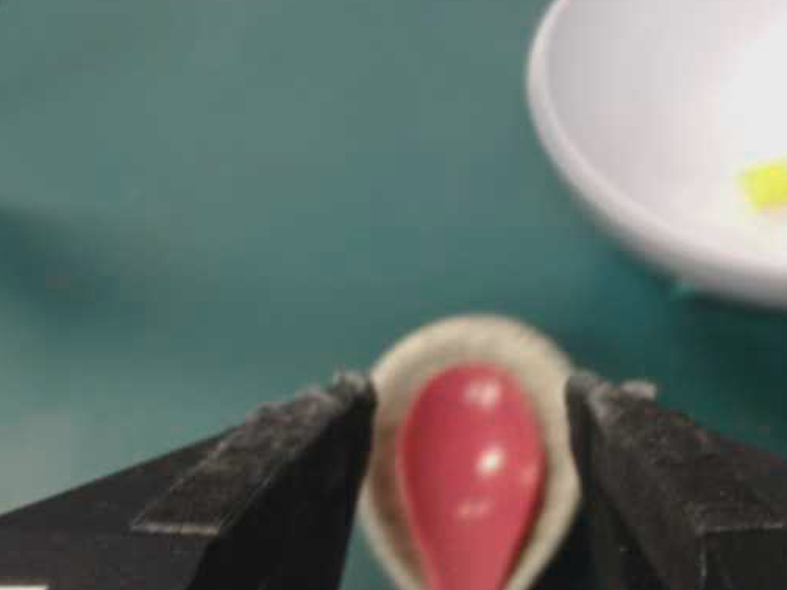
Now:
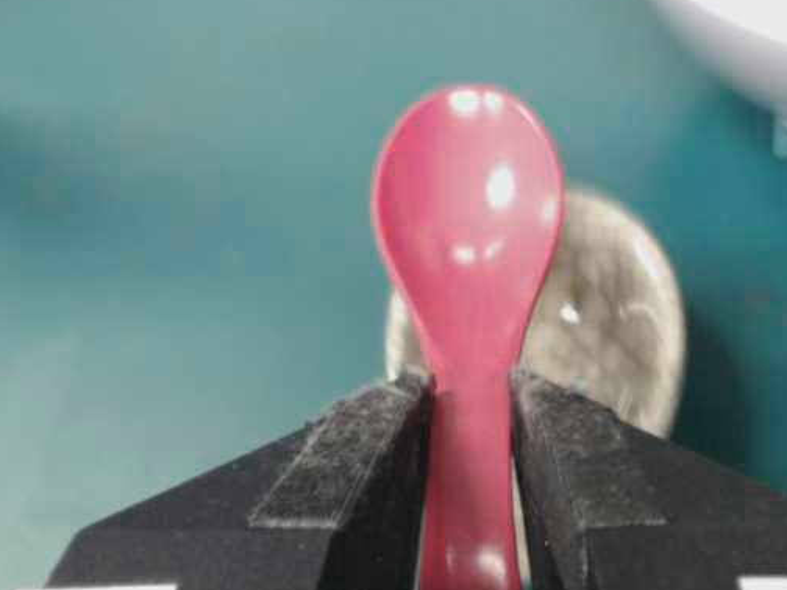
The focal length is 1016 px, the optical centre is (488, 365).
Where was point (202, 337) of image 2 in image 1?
[193, 423]
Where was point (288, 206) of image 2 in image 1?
[271, 312]
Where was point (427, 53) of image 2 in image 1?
[396, 183]
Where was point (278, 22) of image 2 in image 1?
[270, 144]
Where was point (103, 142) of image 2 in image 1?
[113, 242]
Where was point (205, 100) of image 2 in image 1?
[203, 210]
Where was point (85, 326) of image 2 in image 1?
[93, 407]
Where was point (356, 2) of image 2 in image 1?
[338, 131]
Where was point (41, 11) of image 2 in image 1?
[61, 116]
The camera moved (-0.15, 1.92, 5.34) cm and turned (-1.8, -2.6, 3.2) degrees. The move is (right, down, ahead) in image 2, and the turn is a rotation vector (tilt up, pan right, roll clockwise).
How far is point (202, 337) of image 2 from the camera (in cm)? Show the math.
Same point in image 1: (193, 423)
Lens distortion: small
Without the rotation = (193, 423) rotated by (1.8, 2.6, -3.2) degrees = (246, 405)
Disparity in y = 405 − 337 = 68 px
Pixels from centre = 405 − 365 = 40 px
Depth = (focal length × move down − pixels from centre × move ahead) / disparity = (1016 × 1.92 − 40 × 5.34) / 68 = (1950.72 − 213.6) / 68 = 1737.12 / 68 = 25.5 cm
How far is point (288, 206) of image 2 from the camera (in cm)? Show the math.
Same point in image 1: (271, 312)
Lens distortion: small
Without the rotation = (271, 312) rotated by (1.8, 2.6, -3.2) degrees = (315, 291)
Disparity in y = 291 − 206 = 85 px
Pixels from centre = 291 − 365 = -74 px
Depth = (focal length × move down − pixels from centre × move ahead) / disparity = (1016 × 1.92 − (-74) × 5.34) / 85 = (1950.72 − (-395.16)) / 85 = 2345.88 / 85 = 27.6 cm
